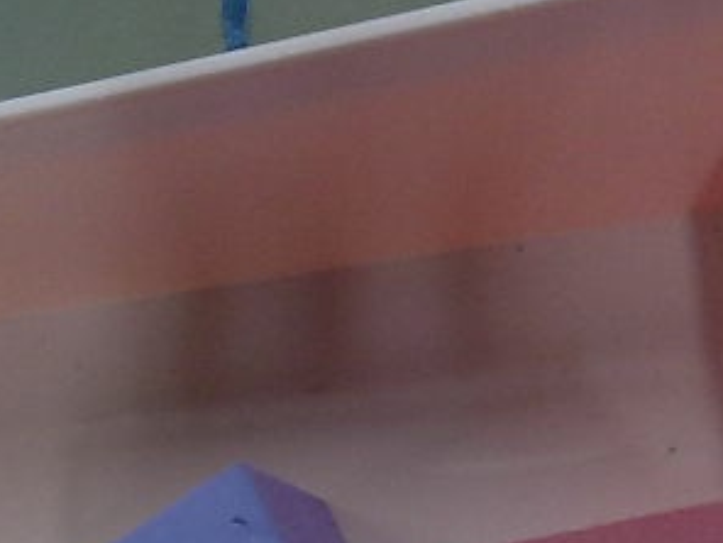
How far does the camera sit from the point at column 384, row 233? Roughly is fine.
12 inches.
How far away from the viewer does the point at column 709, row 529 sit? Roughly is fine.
9 inches.
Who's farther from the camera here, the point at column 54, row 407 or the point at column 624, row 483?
The point at column 54, row 407.
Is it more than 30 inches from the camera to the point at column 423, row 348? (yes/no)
No.
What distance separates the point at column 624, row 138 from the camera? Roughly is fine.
10 inches.
